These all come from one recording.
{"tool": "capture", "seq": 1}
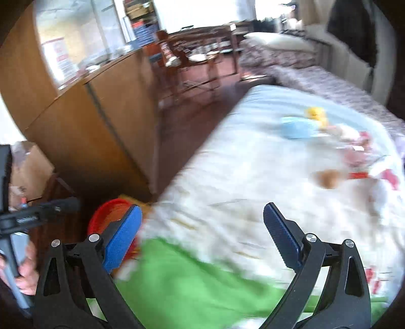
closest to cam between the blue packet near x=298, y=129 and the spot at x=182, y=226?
The spot at x=182, y=226.

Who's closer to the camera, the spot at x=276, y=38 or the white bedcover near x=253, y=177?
The white bedcover near x=253, y=177.

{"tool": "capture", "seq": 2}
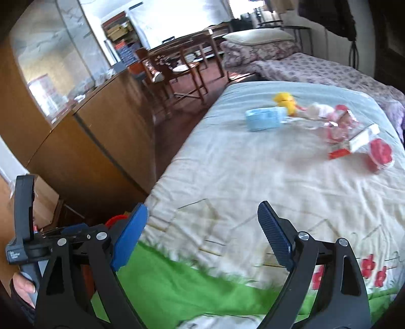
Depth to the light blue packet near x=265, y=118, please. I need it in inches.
Around 9.4 in.

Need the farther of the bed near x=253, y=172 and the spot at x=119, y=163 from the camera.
The spot at x=119, y=163.

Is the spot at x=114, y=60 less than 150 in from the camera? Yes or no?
Yes.

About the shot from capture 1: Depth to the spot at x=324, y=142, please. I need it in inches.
Around 9.2 in.

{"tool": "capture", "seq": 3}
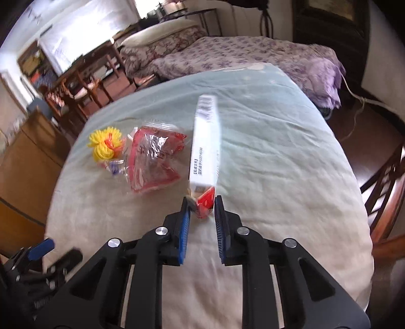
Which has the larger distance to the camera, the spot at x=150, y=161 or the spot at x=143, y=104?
The spot at x=143, y=104.

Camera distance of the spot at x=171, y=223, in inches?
Around 3.3 in.

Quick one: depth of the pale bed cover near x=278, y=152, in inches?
Around 5.5 in.

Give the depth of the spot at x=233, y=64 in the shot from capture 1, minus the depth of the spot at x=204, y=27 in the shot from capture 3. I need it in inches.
27.1 in.

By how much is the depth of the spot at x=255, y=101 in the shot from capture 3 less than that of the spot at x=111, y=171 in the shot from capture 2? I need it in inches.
16.9 in.

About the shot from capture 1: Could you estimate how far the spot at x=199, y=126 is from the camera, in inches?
Around 47.3 in.

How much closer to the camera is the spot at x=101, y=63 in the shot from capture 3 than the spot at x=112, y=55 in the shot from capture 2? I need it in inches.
12.2 in.

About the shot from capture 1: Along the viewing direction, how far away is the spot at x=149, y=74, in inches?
Around 48.7 in.

